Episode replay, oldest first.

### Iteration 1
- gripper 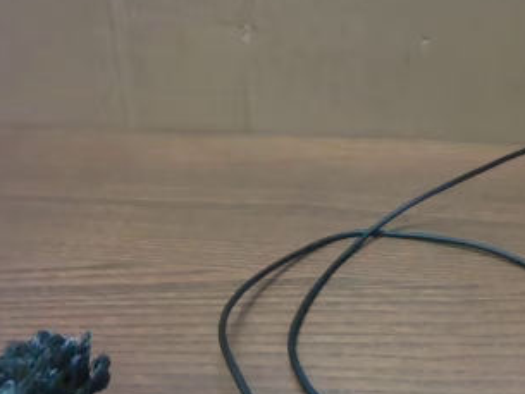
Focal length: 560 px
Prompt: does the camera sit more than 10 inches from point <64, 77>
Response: Yes.


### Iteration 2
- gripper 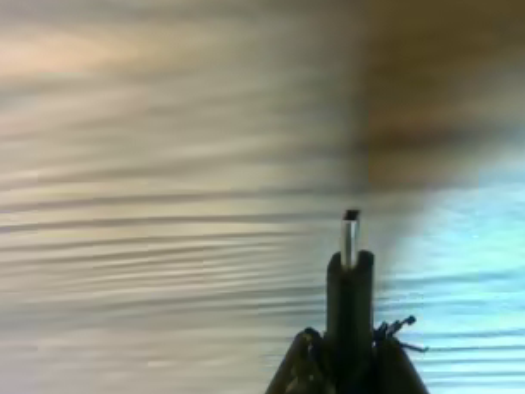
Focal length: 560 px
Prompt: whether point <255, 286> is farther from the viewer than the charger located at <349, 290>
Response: Yes.

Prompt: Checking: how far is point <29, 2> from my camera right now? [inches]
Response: 5 inches.


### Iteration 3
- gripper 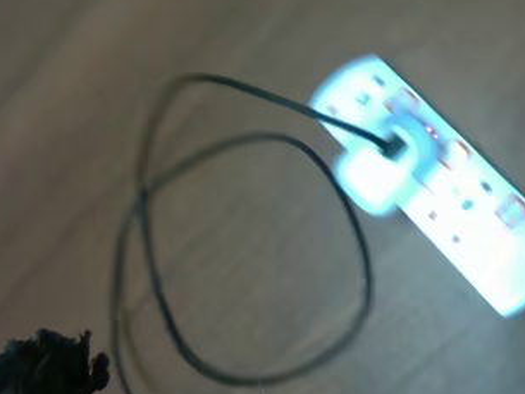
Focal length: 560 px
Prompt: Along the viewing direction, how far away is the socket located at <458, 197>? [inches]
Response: 14 inches.

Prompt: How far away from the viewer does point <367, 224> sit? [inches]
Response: 16 inches.

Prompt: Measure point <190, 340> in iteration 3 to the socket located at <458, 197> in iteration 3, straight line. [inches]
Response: 10 inches.

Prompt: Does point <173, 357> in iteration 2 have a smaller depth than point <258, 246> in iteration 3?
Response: Yes.

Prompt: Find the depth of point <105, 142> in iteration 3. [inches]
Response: 21 inches.

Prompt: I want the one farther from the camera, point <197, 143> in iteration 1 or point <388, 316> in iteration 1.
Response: Point <197, 143> in iteration 1.

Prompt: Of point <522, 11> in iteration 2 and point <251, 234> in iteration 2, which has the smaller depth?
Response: Point <522, 11> in iteration 2.

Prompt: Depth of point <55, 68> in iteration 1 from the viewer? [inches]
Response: 27 inches.

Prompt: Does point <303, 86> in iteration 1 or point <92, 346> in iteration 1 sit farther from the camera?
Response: Point <303, 86> in iteration 1.

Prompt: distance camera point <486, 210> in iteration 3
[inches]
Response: 14 inches.

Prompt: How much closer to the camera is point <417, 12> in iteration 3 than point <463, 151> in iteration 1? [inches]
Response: 7 inches.

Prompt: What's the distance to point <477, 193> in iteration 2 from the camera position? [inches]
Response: 4 inches.

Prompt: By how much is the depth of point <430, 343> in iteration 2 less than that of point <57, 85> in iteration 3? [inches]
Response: 18 inches.

